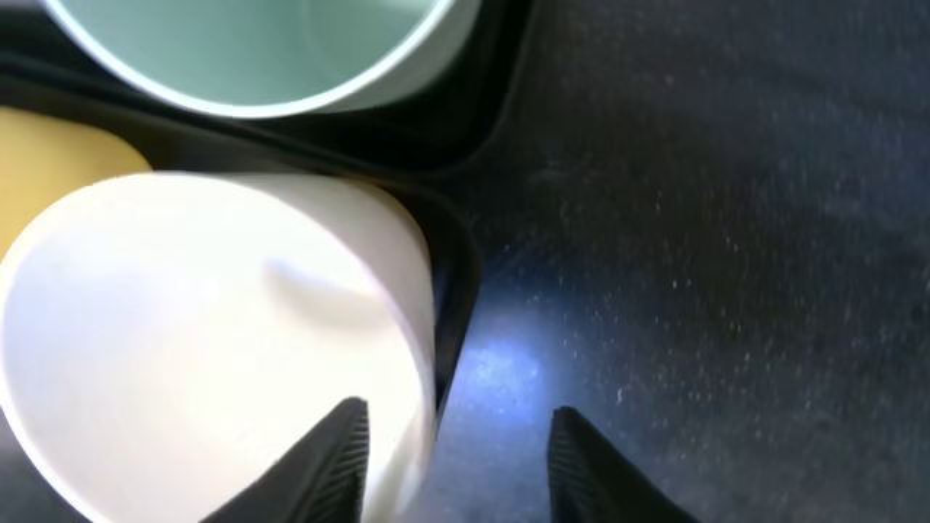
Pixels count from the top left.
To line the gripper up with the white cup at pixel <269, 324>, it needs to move 2 inches to the left.
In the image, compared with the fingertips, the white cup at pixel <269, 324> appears higher.
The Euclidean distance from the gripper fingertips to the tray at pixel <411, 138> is 3 inches.
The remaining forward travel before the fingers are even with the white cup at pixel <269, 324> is 1 inch.
